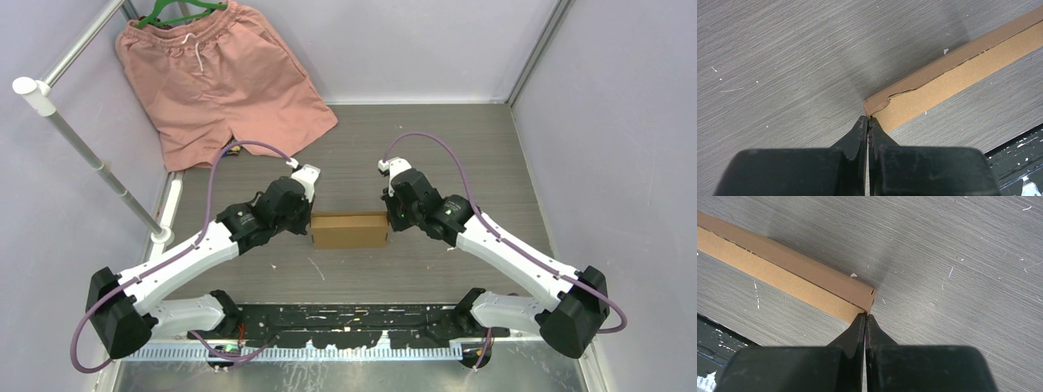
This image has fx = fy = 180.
The lateral move that lines the hand up with the box at x=778, y=265 is 74 millimetres to the left.
In the pointing direction, the distance still to close between the jaws and the box at x=778, y=265 is 36 millimetres.
